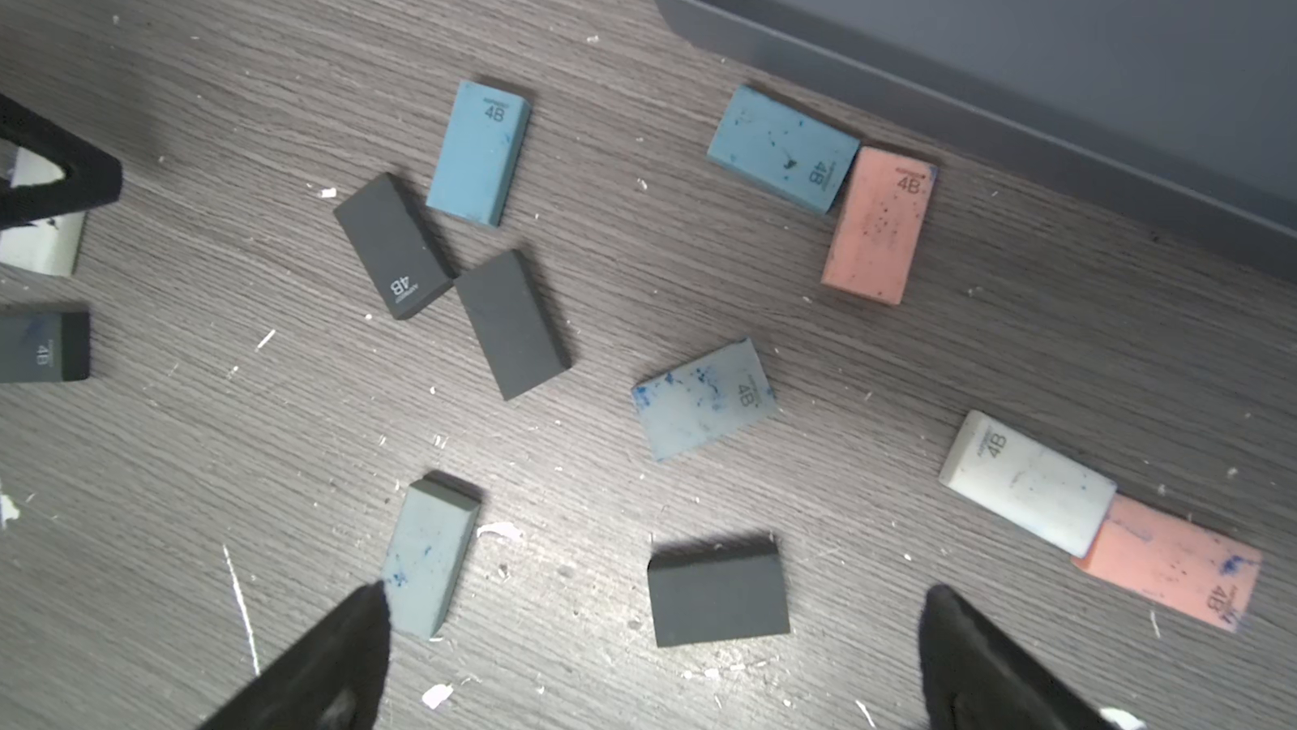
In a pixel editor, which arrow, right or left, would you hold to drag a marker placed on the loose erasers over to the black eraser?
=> right
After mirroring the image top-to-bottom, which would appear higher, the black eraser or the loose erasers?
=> the black eraser
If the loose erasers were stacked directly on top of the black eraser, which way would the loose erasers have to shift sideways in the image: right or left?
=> right
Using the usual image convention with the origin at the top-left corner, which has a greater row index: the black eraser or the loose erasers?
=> the black eraser
